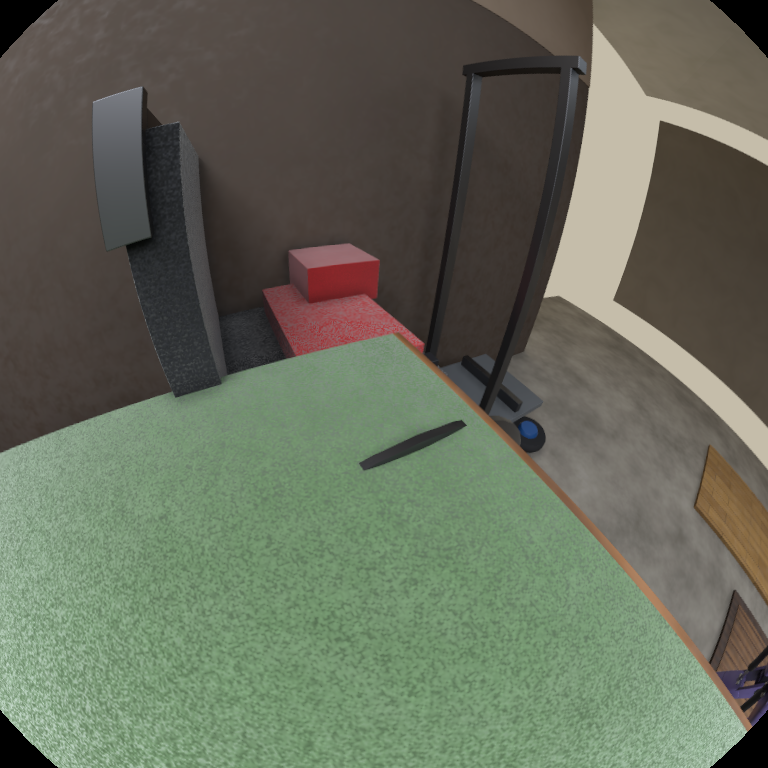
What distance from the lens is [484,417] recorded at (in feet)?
1.353

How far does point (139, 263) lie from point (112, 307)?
0.650m

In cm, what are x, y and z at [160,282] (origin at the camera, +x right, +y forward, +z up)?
(-27.4, 28.7, 12.4)

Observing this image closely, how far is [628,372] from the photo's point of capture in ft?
6.616

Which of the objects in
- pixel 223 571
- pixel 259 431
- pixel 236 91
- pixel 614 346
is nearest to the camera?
pixel 223 571

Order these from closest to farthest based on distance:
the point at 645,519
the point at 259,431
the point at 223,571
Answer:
the point at 223,571
the point at 259,431
the point at 645,519

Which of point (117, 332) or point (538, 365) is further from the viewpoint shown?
point (538, 365)

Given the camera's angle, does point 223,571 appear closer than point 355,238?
Yes

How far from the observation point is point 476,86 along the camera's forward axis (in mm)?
561

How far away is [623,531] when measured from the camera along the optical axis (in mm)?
968

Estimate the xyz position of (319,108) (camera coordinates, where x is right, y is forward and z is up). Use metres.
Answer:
(-0.185, 0.603, 0.791)

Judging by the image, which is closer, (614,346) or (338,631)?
(338,631)

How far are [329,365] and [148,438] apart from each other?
299mm

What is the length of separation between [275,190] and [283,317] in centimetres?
40.0

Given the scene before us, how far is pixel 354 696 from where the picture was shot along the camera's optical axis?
15.0 cm

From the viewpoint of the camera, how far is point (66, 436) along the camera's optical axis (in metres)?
0.289

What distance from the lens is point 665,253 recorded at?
8.490ft

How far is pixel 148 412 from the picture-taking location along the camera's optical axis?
35.7cm

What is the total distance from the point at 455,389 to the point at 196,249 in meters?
0.467

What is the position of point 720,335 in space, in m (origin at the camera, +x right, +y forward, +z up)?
(4.402, 2.155, 0.634)

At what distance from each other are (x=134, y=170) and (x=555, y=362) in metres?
2.357

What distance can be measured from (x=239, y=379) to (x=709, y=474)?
2610mm

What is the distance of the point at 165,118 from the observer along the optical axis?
414mm
